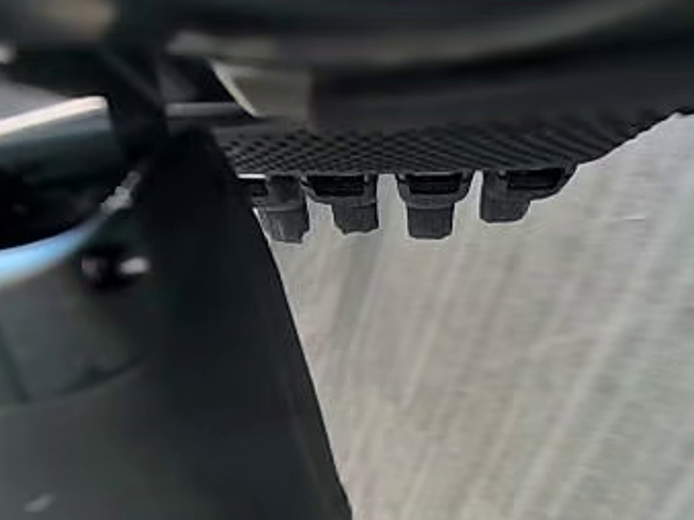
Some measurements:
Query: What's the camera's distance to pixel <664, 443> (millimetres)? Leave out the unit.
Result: 644
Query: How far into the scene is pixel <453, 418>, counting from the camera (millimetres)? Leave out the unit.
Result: 909
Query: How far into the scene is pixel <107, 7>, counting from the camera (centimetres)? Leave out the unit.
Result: 5.4
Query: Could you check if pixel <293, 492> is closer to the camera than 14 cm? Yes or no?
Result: Yes.
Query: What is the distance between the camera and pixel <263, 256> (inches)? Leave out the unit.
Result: 2.7
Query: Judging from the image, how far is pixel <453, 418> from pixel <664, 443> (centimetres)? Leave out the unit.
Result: 33.0
